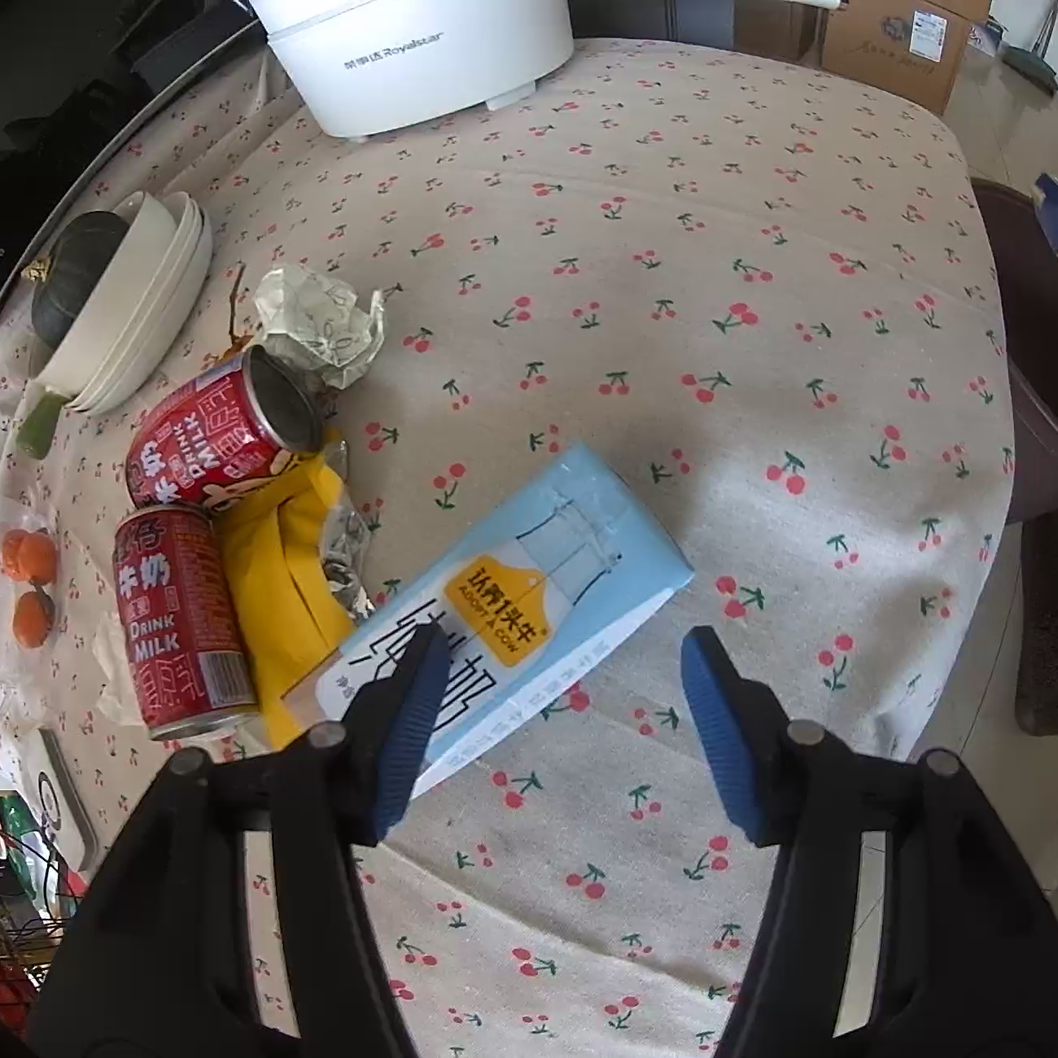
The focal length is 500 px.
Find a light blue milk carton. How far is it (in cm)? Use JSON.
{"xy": [542, 589], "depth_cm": 11.8}
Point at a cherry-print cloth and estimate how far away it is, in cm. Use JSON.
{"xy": [718, 269], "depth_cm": 18.3}
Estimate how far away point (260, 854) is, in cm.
14.8
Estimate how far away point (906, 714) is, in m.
0.130
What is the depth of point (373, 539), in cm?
18.2
